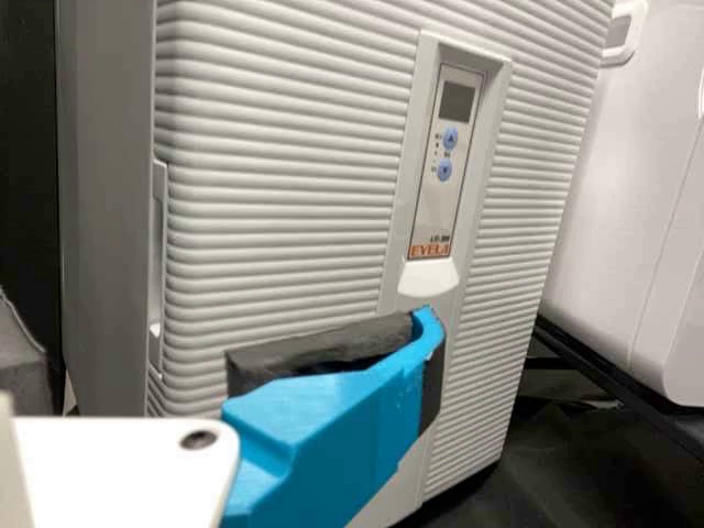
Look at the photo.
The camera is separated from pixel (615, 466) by 21.8 in.
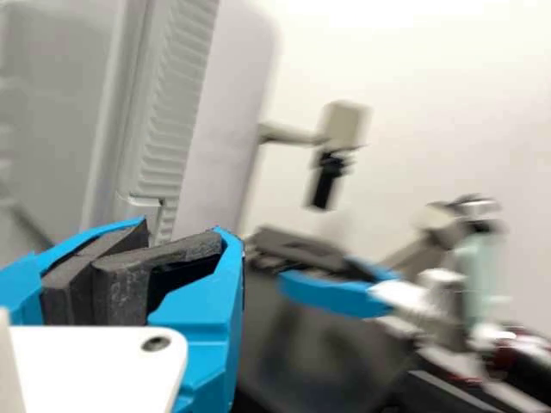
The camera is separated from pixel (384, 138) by 32.8 in.
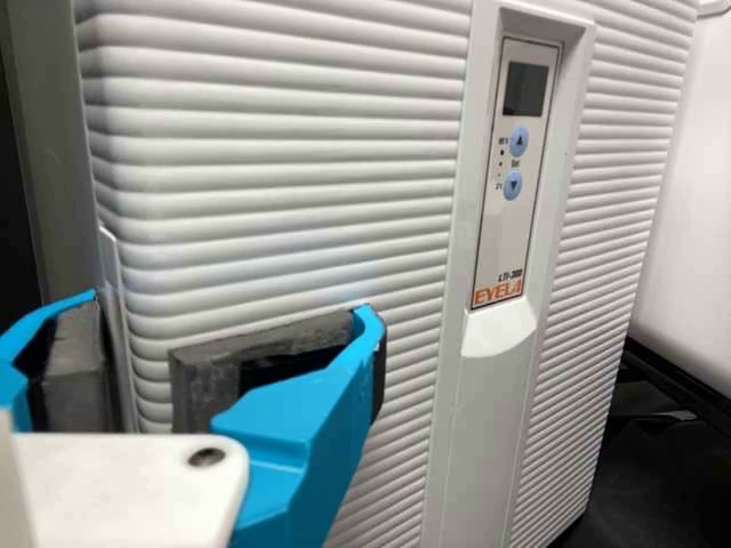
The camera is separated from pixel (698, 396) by 15.6 in.
